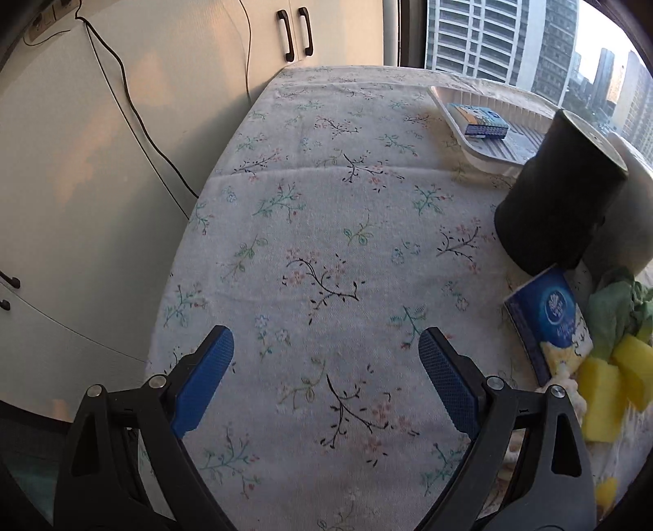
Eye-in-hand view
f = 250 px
The vector from the surface at (283, 360) to the surface at (370, 431) has a length of 0.066 m.
The surface at (250, 364) has a depth from the camera of 0.139 m.
Seen from the camera, the surface at (170, 299) lies at a depth of 0.167 m.
The camera sees the surface at (216, 398) at a depth of 0.128 m.
